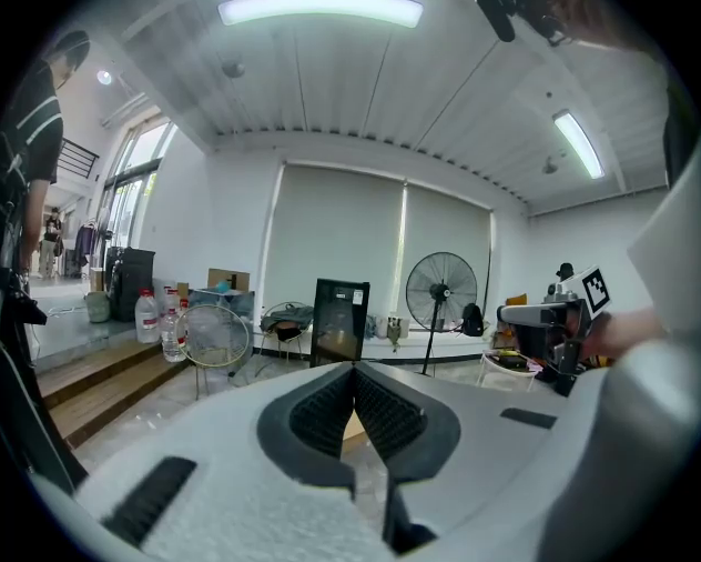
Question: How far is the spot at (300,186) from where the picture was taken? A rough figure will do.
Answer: About 2.0 meters.

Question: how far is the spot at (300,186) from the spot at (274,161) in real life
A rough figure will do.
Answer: Around 0.5 meters.

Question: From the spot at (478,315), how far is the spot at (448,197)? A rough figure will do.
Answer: My estimate is 2.0 meters.

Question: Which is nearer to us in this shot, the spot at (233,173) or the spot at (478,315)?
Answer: Going with the spot at (233,173).

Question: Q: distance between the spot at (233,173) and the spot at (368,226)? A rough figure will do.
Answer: Around 2.0 meters, point to point.

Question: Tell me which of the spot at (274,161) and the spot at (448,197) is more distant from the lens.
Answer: The spot at (448,197).

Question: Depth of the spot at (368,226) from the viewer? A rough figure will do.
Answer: I'd say 2.2 meters.

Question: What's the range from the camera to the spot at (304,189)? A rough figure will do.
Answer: Close to 2.1 meters.

